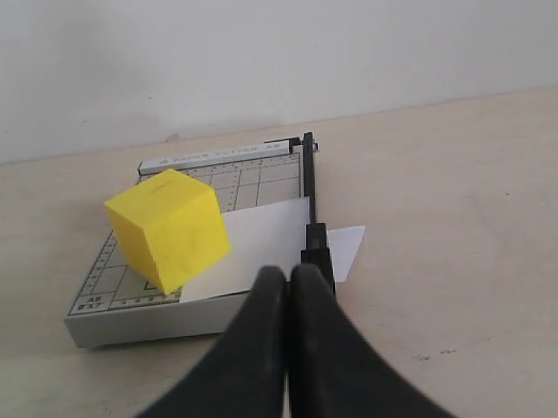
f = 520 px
The span of the cube seen at (170, 230) from edge to edge is 3.3 in.
The straight-line distance between the blade seen at (311, 179) and the paper seen at (345, 246) is 2.7 in.
